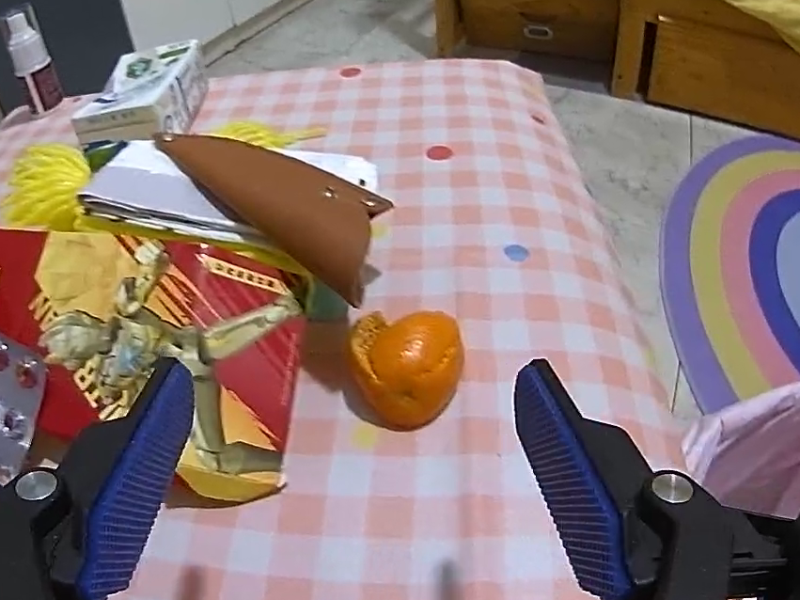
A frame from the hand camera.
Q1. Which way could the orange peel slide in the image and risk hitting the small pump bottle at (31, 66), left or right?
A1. left

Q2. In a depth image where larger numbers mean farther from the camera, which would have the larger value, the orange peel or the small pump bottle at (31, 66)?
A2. the small pump bottle

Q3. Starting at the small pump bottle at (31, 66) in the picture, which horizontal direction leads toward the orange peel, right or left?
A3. right

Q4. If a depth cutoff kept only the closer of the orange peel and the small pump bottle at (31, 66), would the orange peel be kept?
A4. yes

